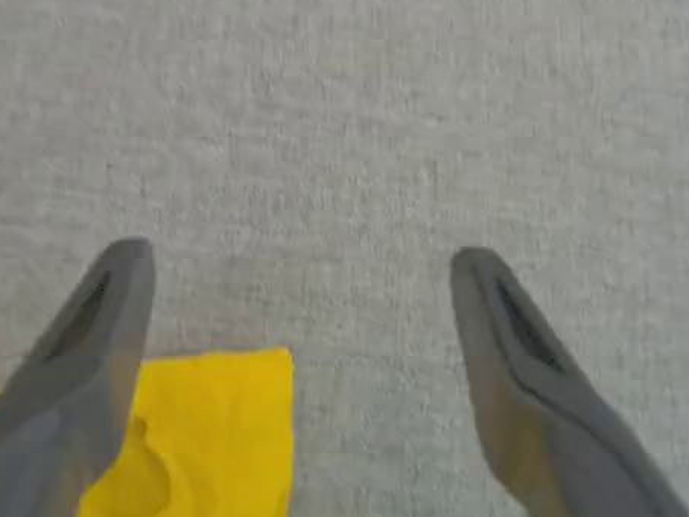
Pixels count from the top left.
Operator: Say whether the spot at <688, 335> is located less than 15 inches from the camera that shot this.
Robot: yes
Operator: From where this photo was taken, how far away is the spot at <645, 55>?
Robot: It's roughly 181 millimetres from the lens.
